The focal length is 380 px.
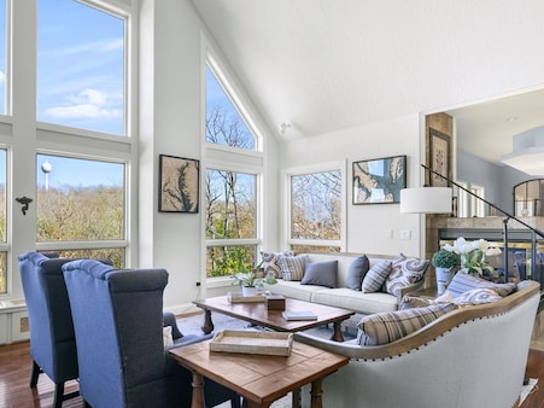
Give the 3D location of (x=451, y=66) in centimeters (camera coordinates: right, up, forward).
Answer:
(202, 154, 445)

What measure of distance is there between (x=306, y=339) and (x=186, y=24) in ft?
16.4

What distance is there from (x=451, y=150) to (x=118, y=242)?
16.0 ft

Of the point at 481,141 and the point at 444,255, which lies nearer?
the point at 444,255

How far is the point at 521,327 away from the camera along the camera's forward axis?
198cm

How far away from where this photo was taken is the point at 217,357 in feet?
5.46

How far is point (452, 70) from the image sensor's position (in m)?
4.48

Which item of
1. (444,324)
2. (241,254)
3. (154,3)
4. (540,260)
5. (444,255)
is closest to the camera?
(444,324)

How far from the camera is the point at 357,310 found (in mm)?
3963

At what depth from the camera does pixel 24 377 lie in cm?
297

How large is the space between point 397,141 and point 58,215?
14.7 feet

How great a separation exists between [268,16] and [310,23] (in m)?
0.60

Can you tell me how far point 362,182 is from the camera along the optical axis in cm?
553

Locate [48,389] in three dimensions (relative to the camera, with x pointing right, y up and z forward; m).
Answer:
(-1.71, -1.41, 2.76)

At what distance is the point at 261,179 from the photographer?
6.50m

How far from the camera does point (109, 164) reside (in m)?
4.99

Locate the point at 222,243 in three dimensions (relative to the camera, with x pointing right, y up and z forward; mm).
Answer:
(-788, -620, 5890)

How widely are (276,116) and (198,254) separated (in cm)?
260

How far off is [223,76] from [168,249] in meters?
2.87

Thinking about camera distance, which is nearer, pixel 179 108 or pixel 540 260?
pixel 540 260

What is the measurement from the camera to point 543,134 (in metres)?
6.03

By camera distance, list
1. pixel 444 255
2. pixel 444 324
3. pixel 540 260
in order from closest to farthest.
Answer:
pixel 444 324 < pixel 444 255 < pixel 540 260

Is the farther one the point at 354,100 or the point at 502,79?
the point at 354,100
